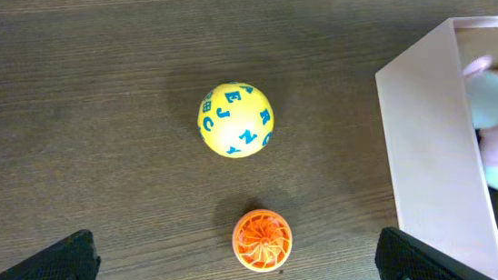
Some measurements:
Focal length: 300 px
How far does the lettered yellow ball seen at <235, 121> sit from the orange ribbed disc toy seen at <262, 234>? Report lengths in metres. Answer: 0.099
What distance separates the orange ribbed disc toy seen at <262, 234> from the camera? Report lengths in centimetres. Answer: 25.2
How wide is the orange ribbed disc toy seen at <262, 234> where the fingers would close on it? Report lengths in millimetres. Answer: 51
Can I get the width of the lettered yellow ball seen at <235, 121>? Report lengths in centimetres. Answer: 6.2
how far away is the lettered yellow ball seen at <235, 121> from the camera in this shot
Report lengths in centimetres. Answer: 23.2
